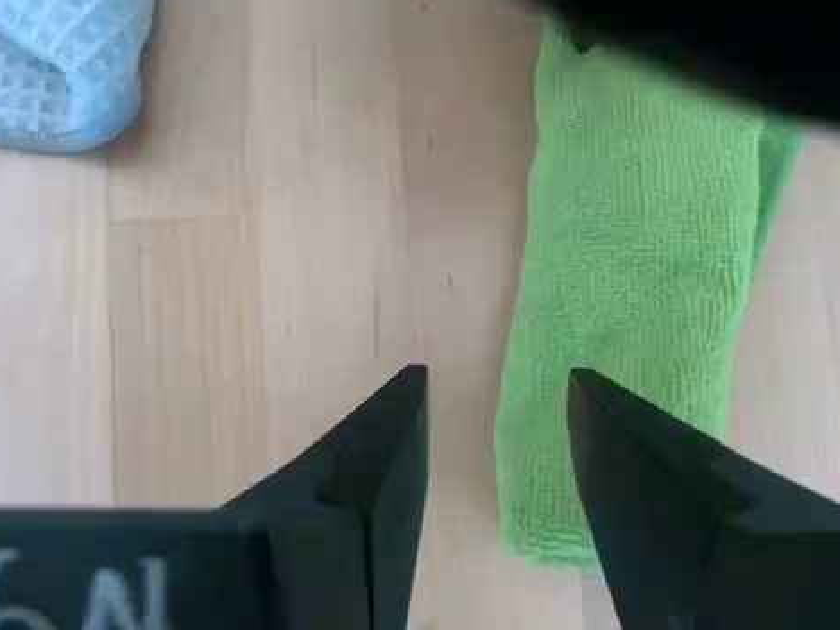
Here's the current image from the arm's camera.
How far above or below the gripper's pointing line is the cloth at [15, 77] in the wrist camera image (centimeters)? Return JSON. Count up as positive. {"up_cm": 6.0}
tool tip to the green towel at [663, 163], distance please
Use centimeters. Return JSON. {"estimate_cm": 10.7}
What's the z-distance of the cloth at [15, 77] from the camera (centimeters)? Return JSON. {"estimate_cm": 17.2}
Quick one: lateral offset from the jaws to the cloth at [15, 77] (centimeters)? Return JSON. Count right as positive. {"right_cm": -13.7}
